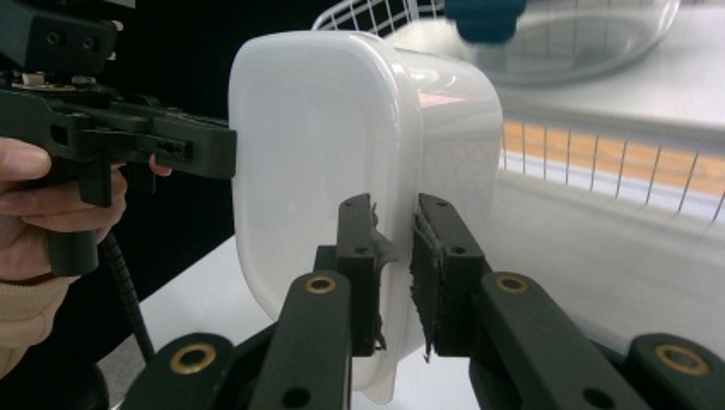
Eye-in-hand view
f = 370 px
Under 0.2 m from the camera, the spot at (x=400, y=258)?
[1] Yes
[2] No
[1] Yes
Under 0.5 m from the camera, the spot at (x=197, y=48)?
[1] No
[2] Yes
[1] No
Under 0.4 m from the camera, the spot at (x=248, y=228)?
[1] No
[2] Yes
[2] Yes
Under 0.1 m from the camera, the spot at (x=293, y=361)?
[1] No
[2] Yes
[2] Yes
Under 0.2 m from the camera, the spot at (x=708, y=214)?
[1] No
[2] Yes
[1] No
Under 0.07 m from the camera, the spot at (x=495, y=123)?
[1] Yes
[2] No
[2] No
